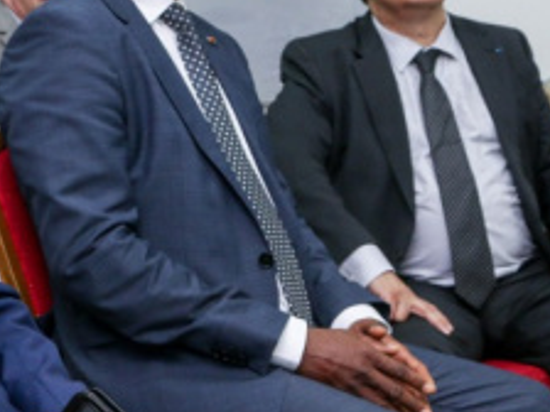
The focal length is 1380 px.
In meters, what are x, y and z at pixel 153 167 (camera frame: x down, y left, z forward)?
(-0.06, 0.18, 2.04)

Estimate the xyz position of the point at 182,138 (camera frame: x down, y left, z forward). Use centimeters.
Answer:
(-10, 14, 205)

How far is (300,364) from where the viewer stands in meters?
2.01

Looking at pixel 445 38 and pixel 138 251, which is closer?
pixel 138 251

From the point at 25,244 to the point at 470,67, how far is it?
1226mm

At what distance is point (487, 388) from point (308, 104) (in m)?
0.82

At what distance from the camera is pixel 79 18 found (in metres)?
2.05

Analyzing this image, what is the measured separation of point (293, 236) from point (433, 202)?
0.60 meters

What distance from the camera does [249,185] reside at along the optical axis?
84.3 inches

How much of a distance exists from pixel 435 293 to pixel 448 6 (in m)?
1.71

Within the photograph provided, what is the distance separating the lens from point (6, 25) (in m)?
3.42

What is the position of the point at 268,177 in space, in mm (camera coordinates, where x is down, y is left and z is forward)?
(-46, 10, 2255)

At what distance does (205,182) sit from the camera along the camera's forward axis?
2054 millimetres

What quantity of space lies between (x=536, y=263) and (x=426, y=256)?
0.25m

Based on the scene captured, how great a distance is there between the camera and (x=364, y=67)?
2892 mm

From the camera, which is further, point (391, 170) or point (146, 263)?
point (391, 170)

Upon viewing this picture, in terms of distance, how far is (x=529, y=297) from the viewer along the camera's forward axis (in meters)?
2.81

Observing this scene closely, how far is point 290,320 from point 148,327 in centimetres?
21

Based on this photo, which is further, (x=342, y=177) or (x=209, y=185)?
(x=342, y=177)

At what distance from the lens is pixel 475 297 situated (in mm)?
2781

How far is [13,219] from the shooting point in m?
2.06
